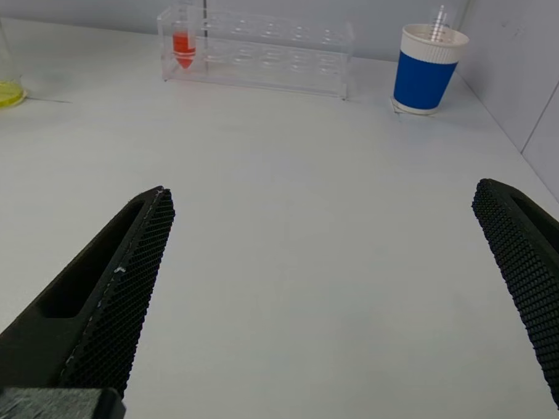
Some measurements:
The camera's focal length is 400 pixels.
Tell me how far into the scene the point at (x=498, y=131) sits, measured from the camera. Round it.
48 centimeters
Who's farther from the camera here, the point at (x=81, y=135) or the table at (x=290, y=244)?
the point at (x=81, y=135)
Estimate depth: the point at (x=14, y=56). Round it.
54 centimeters
